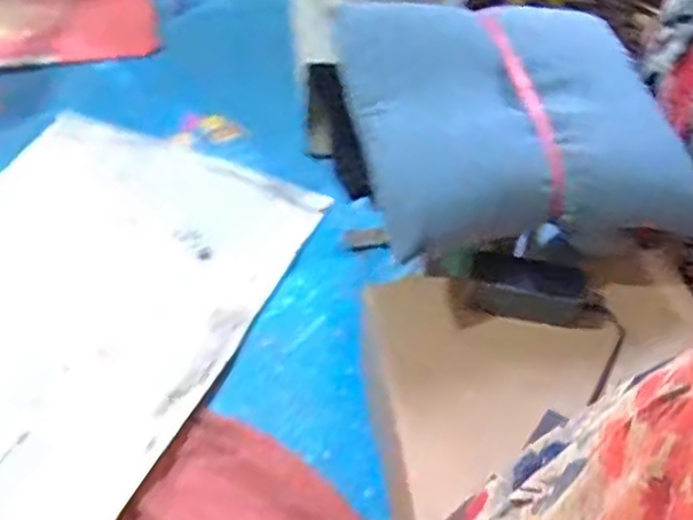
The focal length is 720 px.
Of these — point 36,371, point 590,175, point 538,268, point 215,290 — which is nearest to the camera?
point 590,175

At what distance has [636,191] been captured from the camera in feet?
2.465

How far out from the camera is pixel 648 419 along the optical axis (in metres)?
0.179

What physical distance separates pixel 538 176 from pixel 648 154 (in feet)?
0.473

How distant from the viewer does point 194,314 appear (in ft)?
3.519

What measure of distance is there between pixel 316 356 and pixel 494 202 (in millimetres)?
378

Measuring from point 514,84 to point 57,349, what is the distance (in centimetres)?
69.6

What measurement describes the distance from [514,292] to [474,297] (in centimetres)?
4.7

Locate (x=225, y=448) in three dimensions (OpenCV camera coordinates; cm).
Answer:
(-14.7, 23.3, 91.4)

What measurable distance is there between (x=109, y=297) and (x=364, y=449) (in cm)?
44.7

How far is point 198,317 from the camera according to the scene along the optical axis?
107.0 centimetres

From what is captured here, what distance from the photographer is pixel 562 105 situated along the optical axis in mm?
800

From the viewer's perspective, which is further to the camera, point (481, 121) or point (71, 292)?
point (71, 292)

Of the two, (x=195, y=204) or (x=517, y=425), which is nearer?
(x=517, y=425)

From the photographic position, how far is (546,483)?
0.211 metres

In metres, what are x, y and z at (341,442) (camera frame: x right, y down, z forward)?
(-0.004, 0.232, 0.916)

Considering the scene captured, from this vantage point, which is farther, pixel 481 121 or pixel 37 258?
pixel 37 258

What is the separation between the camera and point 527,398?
0.788m

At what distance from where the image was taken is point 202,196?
1218 millimetres

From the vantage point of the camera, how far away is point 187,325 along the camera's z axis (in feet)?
3.477

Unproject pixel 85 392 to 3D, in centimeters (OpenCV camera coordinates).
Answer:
(-33.1, 17.1, 98.0)

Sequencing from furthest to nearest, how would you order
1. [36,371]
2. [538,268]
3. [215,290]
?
[215,290]
[36,371]
[538,268]

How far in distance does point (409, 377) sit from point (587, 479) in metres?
0.593
